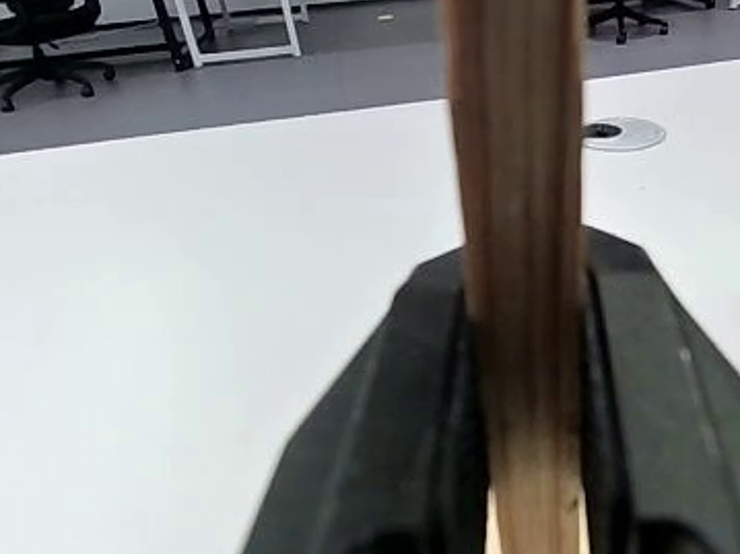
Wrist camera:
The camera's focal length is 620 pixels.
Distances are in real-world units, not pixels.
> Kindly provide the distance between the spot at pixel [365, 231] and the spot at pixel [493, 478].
24.3 cm
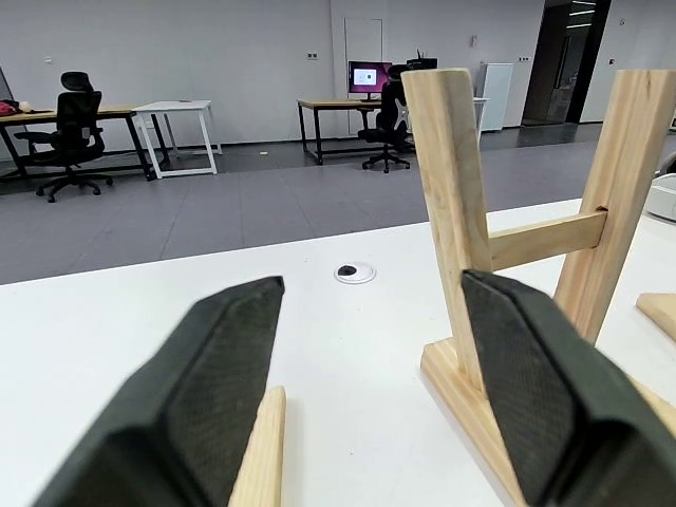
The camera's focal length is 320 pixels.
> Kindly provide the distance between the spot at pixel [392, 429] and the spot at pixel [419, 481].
4.0 cm
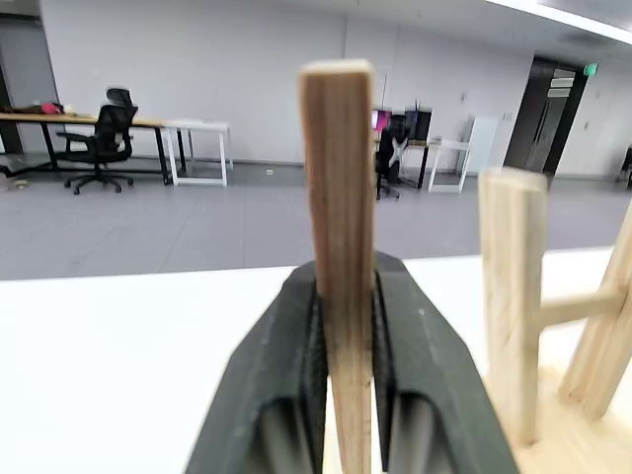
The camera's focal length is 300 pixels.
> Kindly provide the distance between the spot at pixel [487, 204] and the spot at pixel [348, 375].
16.9 cm
